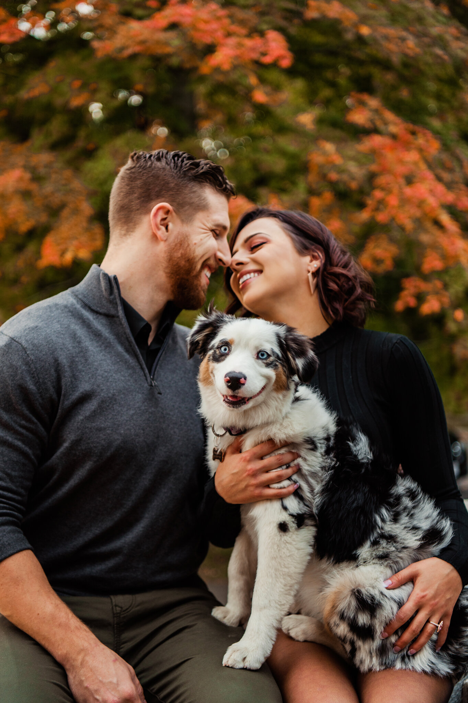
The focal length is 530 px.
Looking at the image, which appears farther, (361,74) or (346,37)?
(361,74)

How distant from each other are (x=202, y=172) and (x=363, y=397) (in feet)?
5.17

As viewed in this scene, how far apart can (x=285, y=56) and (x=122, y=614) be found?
472 centimetres

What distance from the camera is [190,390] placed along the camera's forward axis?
2.96m

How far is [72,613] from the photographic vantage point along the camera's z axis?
7.29 ft

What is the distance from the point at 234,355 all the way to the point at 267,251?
0.77 meters

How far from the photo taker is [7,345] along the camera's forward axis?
7.87 feet

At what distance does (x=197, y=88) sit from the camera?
5570mm

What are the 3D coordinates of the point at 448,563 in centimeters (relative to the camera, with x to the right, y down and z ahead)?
(93, 92, 229)

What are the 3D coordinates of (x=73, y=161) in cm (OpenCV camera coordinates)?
(-177, -209, 581)

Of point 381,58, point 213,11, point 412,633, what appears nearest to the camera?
point 412,633

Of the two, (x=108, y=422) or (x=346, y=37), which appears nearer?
(x=108, y=422)

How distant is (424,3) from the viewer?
195 inches

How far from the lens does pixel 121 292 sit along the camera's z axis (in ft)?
9.57

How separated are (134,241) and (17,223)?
2.83 meters

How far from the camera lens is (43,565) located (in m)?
2.47

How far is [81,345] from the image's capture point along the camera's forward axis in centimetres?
259

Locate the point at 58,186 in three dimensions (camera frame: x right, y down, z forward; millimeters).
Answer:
(-1734, -1634, 5215)

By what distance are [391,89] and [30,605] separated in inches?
234

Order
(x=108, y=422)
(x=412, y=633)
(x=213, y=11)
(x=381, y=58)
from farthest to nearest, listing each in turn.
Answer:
(x=381, y=58) → (x=213, y=11) → (x=108, y=422) → (x=412, y=633)

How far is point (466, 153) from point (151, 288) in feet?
13.4

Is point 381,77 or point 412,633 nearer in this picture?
point 412,633

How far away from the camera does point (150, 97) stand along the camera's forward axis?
5.97 m
